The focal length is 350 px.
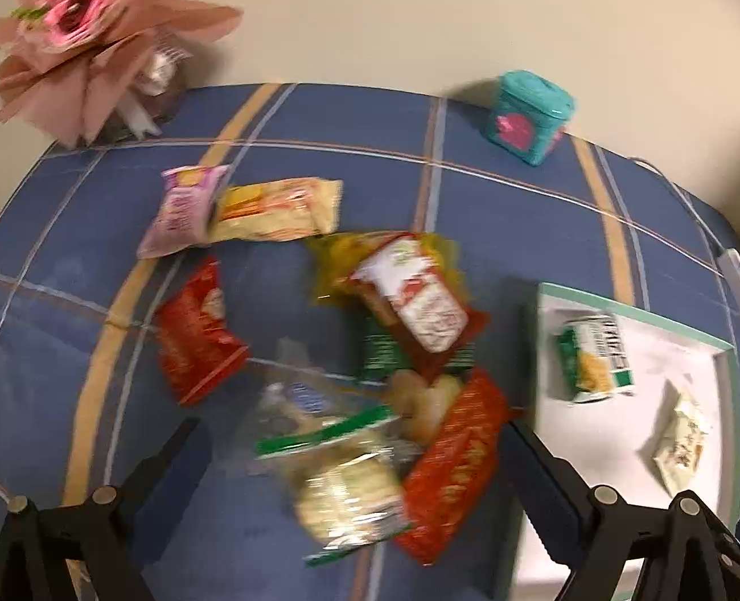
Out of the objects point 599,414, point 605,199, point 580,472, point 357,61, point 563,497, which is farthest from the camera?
point 357,61

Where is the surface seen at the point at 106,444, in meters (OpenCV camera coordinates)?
(-0.194, 0.103, 0.187)

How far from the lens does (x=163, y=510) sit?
64mm

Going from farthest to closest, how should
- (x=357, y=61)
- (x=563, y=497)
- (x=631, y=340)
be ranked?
1. (x=357, y=61)
2. (x=631, y=340)
3. (x=563, y=497)

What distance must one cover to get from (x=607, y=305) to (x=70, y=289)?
1.575 feet

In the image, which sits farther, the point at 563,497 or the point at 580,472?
the point at 580,472

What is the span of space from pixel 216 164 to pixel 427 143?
0.739 feet

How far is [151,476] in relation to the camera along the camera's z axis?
66 millimetres

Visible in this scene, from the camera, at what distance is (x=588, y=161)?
0.370 metres

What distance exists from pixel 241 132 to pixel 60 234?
0.248 metres

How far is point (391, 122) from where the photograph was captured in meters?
0.366

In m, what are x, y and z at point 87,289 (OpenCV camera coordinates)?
(-0.260, -0.015, 0.247)

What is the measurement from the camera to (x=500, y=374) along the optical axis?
0.231m

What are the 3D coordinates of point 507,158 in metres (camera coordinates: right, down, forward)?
(0.155, -0.160, 0.349)

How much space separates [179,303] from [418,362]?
151 mm

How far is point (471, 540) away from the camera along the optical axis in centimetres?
17.7

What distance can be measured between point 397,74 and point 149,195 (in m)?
0.338

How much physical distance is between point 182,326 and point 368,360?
0.385ft

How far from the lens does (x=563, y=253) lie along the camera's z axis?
0.287m

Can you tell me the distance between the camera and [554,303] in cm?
24.6

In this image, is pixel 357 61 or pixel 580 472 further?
pixel 357 61

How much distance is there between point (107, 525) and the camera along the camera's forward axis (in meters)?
0.046

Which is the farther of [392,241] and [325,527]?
[392,241]
